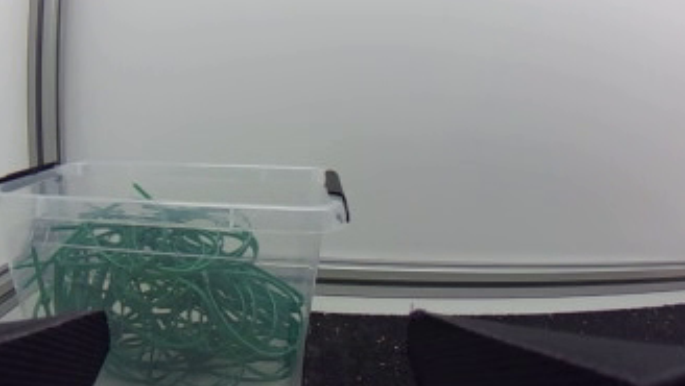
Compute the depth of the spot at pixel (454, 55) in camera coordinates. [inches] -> 23.9in.
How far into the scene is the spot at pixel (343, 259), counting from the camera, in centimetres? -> 63.6cm.
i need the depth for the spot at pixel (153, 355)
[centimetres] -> 32.8cm.
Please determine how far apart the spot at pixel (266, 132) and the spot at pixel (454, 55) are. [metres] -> 0.273m.
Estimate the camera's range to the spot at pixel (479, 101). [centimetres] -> 62.0cm.
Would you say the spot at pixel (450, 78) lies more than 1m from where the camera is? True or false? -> False.
